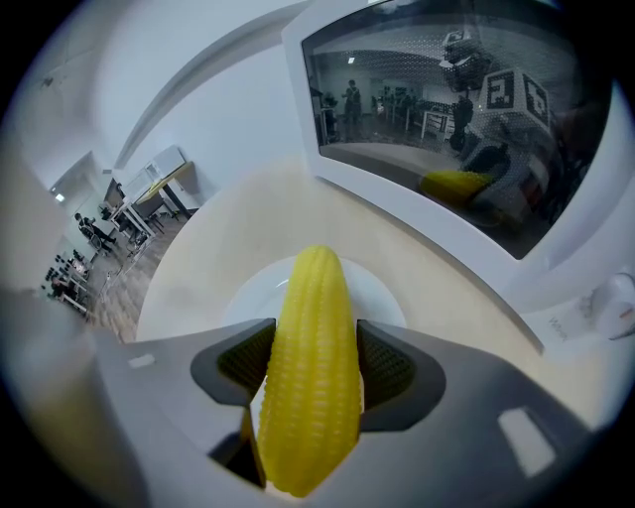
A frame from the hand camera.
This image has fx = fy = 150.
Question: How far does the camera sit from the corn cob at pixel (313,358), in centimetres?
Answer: The z-distance from the camera to the corn cob at pixel (313,358) is 7.6 cm.

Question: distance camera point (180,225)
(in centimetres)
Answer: Along the camera's viewing axis, point (180,225) is 176.0 cm out.

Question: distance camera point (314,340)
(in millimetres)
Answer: The range from the camera to point (314,340) is 84 mm.

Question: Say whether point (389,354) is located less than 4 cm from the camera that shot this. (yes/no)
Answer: no

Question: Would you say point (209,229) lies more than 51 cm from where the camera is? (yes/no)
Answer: no

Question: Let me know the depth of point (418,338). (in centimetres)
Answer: The distance from the camera to point (418,338) is 6.7 cm.

